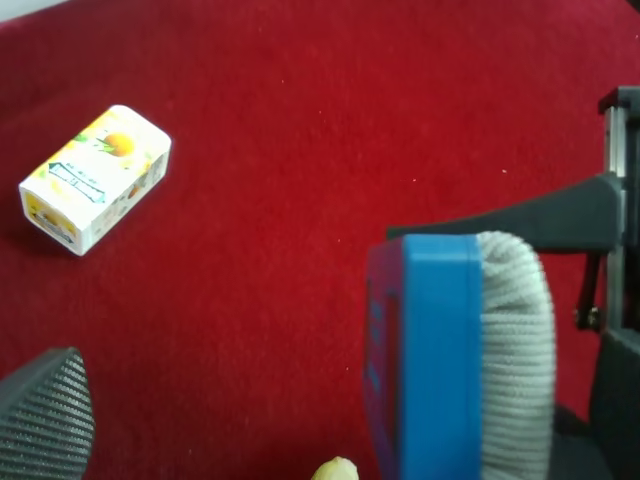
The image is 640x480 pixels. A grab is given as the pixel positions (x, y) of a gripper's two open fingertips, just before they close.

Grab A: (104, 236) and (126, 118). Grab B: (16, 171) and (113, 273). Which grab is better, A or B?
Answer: B

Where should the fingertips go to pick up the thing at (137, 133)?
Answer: [[36, 165], [157, 218]]

